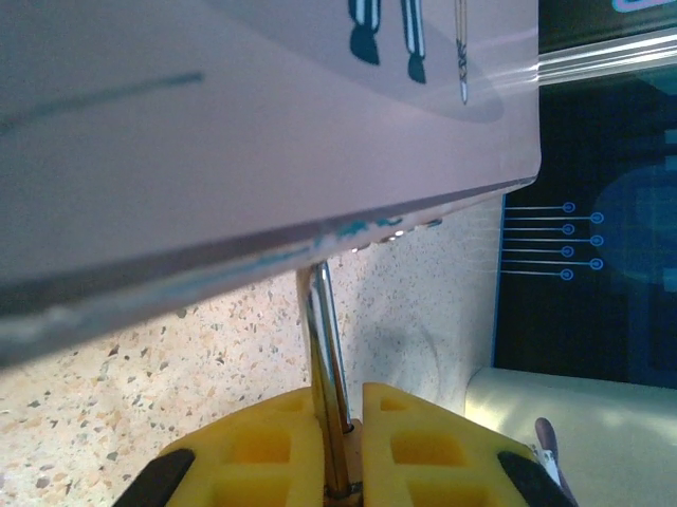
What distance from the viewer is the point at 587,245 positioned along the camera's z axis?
2.068 ft

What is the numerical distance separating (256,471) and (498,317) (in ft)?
2.21

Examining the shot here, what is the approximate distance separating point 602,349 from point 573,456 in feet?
0.83

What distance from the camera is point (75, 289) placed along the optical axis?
0.04 meters

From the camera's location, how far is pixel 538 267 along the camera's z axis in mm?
656

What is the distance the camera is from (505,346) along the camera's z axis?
650mm

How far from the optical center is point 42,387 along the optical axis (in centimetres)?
9.4

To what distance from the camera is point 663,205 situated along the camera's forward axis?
59.5 cm

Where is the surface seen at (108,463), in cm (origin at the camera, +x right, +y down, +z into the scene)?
(-6.1, 5.6, 10.8)

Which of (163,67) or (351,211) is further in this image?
(351,211)

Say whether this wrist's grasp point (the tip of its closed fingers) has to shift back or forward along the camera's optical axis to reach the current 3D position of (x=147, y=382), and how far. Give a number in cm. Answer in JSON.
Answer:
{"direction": "forward", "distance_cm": 2.4}

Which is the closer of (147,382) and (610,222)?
(147,382)

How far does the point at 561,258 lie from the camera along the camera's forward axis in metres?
0.64

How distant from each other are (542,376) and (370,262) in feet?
1.12

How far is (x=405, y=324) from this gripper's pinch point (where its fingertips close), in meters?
0.21

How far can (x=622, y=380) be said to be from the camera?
56.4cm

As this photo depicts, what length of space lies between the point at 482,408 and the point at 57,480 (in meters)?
0.42

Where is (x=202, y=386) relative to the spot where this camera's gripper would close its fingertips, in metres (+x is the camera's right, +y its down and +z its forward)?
(-0.046, 0.010, 0.042)

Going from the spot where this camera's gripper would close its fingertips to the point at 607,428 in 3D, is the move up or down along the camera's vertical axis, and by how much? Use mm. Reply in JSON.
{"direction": "down", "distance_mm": 131}

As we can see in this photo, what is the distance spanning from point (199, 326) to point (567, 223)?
2.187 feet

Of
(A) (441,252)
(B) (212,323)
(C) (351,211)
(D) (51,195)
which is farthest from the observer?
(A) (441,252)

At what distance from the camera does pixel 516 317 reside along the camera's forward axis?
653 millimetres

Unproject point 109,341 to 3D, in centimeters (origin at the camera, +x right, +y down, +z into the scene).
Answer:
(-6.0, 2.3, 10.8)

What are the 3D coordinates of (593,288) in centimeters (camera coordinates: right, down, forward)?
(38.2, 5.4, 61.0)

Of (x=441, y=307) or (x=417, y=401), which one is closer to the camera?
(x=417, y=401)

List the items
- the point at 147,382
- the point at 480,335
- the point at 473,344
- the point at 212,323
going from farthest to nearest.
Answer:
the point at 480,335 > the point at 473,344 > the point at 212,323 > the point at 147,382
